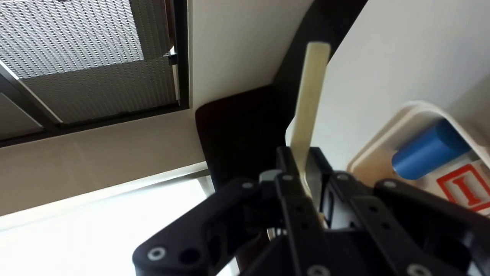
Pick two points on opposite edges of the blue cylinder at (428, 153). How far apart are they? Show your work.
True size ≈ 2.9 cm
Opposite edges: (417, 137), (437, 167)
Apparent size = √((437 - 417)² + (167 - 137)²) = 36 px
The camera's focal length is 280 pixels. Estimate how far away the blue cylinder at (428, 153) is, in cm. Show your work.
Depth = focal length · true size / apparent size = 280 · 2.9 / 36 = 22.6 cm
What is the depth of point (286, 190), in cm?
11.6
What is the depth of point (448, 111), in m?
0.231
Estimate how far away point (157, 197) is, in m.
1.166
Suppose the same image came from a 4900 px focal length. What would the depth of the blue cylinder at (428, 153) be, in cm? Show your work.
Depth = focal length · true size / apparent size = 4900 · 2.9 / 36 = 394.7 cm
